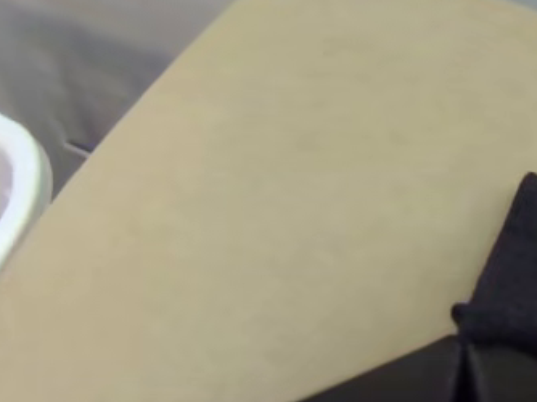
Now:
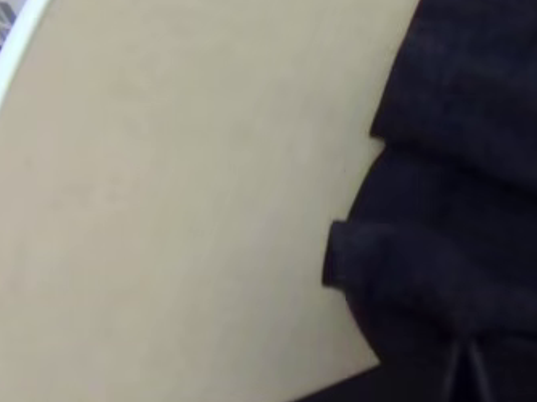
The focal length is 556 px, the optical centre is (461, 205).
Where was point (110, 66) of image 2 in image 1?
[53, 380]
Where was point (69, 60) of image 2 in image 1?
[10, 352]
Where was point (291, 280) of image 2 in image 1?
out of view
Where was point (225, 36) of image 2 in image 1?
[192, 383]
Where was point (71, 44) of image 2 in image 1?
[14, 331]
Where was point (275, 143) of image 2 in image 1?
out of view
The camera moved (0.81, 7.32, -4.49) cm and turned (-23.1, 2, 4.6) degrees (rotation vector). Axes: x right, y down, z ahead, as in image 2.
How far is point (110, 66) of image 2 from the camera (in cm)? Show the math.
Same point in image 1: (53, 380)
Lens distortion: too large to triangulate
Estimated depth ~ 20.8 cm
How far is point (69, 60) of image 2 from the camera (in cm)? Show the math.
Same point in image 1: (10, 352)
Lens distortion: too large to triangulate
Estimated depth ~ 20.5 cm
